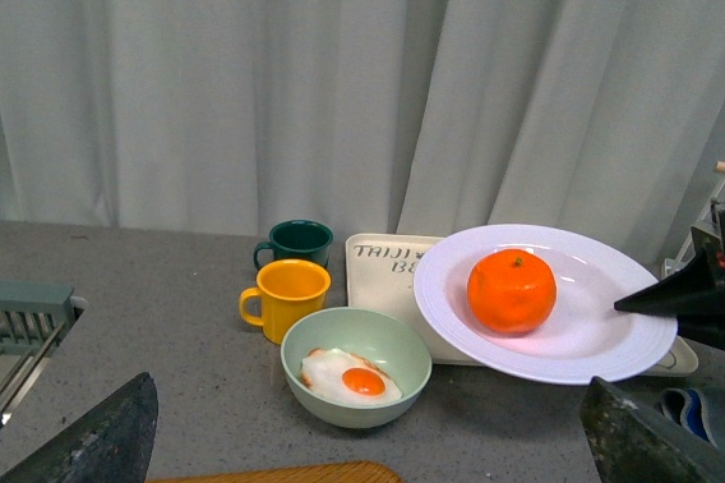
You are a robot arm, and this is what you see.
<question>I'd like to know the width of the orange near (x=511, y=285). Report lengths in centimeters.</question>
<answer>7.2 cm</answer>
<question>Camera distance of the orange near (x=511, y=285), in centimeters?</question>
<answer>42.2 cm</answer>
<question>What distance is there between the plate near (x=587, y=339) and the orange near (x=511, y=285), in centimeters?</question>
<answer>7.8 cm</answer>
